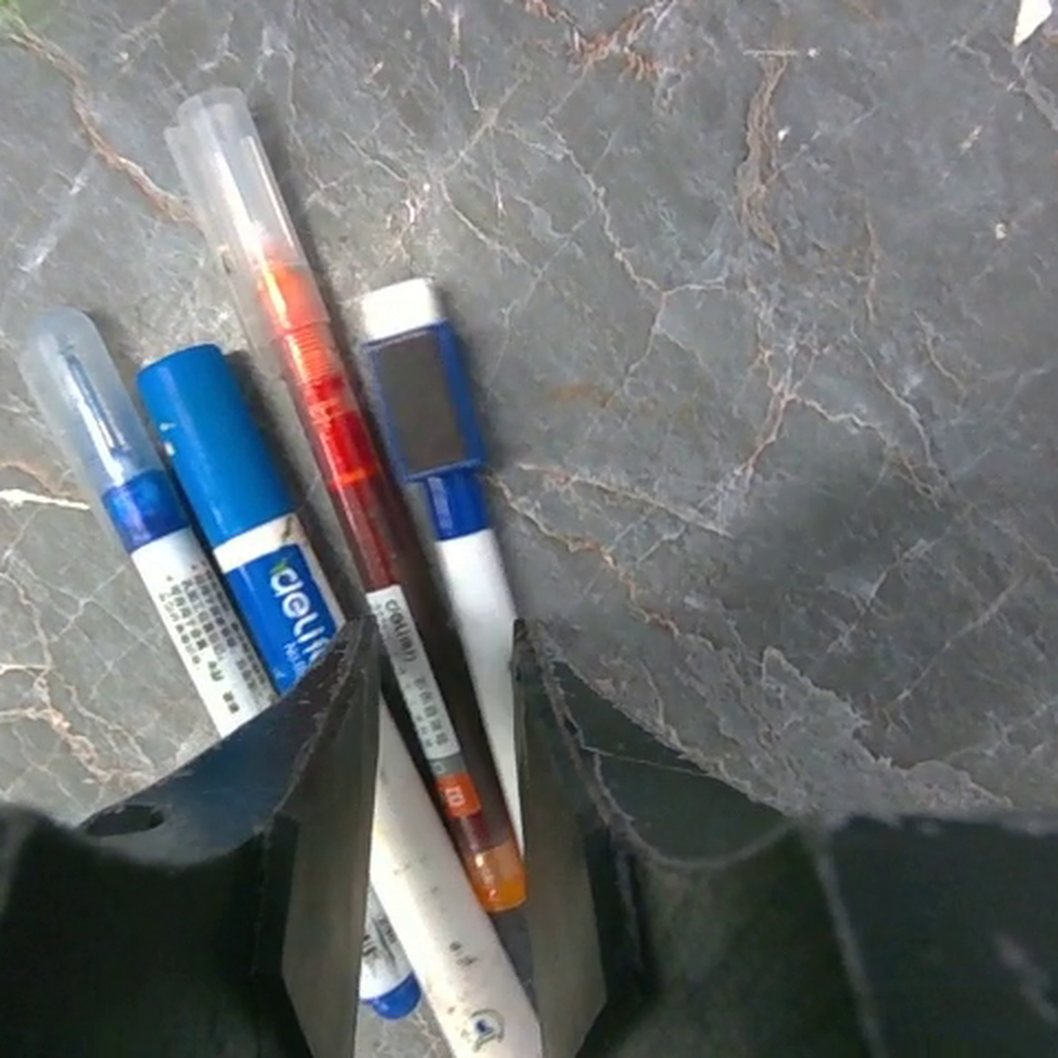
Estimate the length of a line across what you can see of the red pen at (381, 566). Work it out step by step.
Actual size ≈ 14.1 cm
Opposite edges: (196, 98), (515, 904)
Apparent size = √((515 − 196)² + (904 − 98)²) = 867 px
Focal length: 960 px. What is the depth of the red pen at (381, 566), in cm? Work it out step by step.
Depth = focal length × actual size / apparent size = 960 × 14.1 / 867 = 15.6 cm
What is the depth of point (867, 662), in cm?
15.4
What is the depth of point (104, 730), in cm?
17.5
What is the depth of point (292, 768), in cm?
8.8
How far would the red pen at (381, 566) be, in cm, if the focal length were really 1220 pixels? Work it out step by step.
Depth = focal length × actual size / apparent size = 1220 × 14.1 / 867 = 19.8 cm
